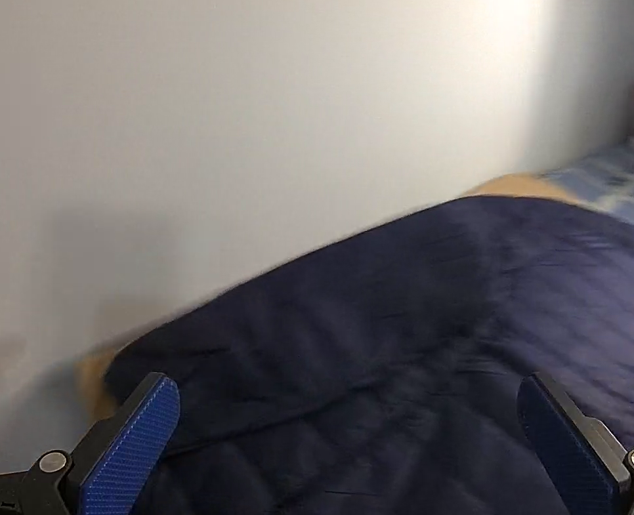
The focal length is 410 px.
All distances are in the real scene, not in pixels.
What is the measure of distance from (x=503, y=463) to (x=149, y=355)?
324 millimetres

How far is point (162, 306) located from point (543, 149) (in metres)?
0.714

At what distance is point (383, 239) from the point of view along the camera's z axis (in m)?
0.490

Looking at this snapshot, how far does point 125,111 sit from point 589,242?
1.851ft

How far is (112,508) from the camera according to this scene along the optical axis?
0.068 meters

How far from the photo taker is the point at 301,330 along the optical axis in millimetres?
370

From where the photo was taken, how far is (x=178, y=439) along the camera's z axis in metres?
0.286

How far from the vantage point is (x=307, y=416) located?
1.014 feet

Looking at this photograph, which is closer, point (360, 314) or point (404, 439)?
point (404, 439)

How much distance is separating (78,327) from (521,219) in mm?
559

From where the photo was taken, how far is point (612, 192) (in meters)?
0.652

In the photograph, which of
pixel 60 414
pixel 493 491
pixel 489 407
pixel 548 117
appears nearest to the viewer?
pixel 493 491

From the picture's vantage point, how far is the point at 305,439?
0.292m

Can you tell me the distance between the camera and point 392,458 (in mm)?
282

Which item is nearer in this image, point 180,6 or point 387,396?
point 180,6

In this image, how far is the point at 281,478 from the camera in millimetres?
267

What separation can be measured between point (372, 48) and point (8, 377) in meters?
0.520

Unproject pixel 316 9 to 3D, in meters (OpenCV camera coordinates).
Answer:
(-0.005, -0.225, 0.319)

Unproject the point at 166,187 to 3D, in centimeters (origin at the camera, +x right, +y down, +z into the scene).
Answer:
(-13.5, -6.2, 34.2)

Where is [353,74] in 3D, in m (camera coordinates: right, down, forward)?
(0.035, -0.186, 0.382)

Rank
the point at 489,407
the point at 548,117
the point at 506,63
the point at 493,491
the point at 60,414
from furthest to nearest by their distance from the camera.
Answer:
1. the point at 548,117
2. the point at 506,63
3. the point at 60,414
4. the point at 489,407
5. the point at 493,491

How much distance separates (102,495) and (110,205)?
304 mm
